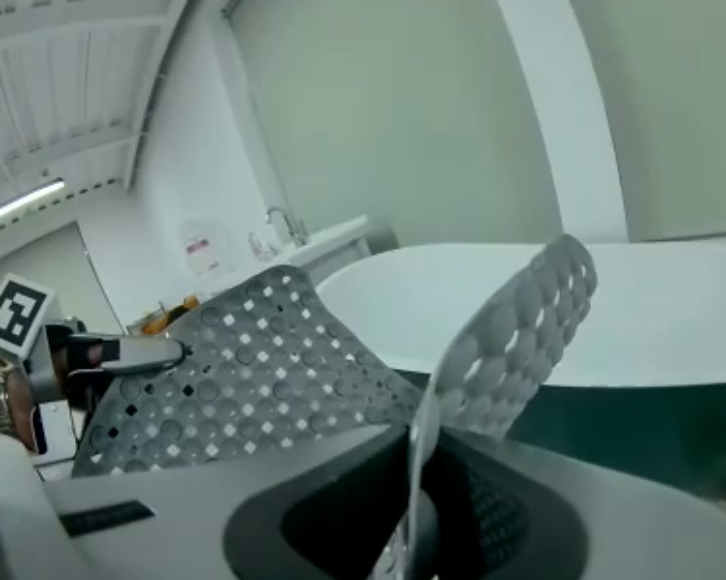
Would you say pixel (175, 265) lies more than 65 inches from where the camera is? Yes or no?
yes
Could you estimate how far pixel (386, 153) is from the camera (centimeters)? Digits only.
130
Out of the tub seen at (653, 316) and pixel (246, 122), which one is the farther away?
pixel (246, 122)
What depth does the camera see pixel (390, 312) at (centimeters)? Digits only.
102
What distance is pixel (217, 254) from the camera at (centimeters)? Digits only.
250
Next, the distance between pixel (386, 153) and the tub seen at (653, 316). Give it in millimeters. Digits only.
1224
